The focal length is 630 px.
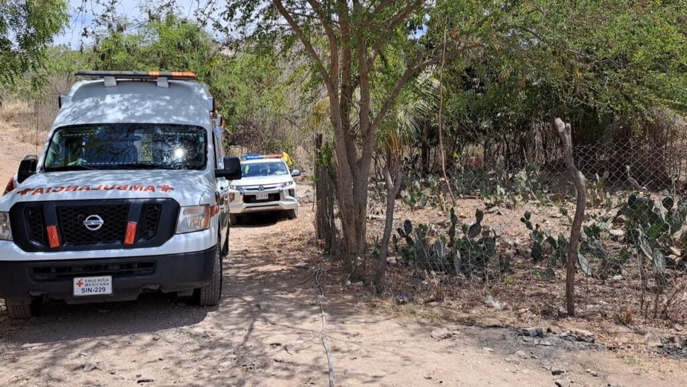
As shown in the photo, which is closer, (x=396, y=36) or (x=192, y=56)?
(x=396, y=36)

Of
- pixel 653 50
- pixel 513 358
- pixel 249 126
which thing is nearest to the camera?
pixel 513 358

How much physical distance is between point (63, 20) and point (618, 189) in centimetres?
1303

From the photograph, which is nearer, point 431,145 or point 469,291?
point 469,291

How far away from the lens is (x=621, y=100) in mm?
9922

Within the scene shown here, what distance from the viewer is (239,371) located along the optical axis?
4.95 m

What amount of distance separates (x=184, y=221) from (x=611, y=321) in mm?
4157

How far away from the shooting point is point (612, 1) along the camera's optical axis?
309 inches

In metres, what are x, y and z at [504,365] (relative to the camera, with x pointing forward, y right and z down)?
(5.02, 1.28, 1.37)

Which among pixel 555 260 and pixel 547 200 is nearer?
pixel 555 260

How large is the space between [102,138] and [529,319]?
5.02m

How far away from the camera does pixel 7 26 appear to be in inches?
302

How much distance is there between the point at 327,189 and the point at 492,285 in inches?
135

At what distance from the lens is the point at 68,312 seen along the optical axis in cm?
659

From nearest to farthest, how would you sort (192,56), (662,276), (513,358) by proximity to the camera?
(513,358) → (662,276) → (192,56)

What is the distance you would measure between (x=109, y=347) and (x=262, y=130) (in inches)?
914

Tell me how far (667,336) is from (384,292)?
297 centimetres

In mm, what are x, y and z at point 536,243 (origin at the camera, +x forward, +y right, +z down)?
(8281, 2537, 658)

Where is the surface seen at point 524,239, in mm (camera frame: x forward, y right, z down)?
(10180, 2924, 743)

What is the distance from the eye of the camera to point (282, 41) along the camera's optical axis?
9.38m

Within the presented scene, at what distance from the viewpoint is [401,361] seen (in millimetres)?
5117

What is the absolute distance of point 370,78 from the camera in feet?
33.0

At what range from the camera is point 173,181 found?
20.6 feet
